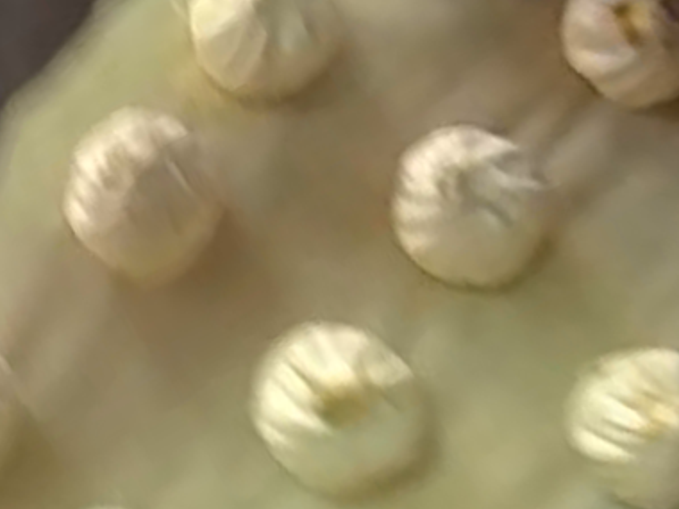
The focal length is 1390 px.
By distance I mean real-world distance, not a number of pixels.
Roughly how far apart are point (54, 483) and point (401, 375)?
12.5 centimetres

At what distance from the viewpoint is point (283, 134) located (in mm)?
516

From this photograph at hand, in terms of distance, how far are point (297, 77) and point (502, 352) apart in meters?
0.123

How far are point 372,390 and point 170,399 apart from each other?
0.079 metres

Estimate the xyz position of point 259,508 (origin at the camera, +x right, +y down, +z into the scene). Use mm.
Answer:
(-29, 88, 495)

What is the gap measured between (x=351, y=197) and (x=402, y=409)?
86 millimetres

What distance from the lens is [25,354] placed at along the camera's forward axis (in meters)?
0.490

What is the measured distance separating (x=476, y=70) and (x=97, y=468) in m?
0.209

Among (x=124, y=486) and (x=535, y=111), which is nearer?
(x=124, y=486)

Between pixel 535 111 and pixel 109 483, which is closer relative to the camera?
pixel 109 483

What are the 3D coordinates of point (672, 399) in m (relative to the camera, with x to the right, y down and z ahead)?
(0.107, 0.046, 0.469)

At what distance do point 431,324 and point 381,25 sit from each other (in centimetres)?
11.6

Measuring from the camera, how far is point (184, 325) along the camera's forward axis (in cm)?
50.2

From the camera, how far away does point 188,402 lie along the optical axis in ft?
1.628

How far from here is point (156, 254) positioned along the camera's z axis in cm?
48.4

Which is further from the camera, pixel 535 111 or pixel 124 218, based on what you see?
pixel 535 111

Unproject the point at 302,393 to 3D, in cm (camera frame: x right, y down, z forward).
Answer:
(-1.3, 4.5, 46.3)

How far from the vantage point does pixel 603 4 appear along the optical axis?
507mm

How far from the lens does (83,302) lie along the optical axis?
1.637 feet

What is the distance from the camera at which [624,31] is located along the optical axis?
503mm

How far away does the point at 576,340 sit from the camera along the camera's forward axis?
0.507 m
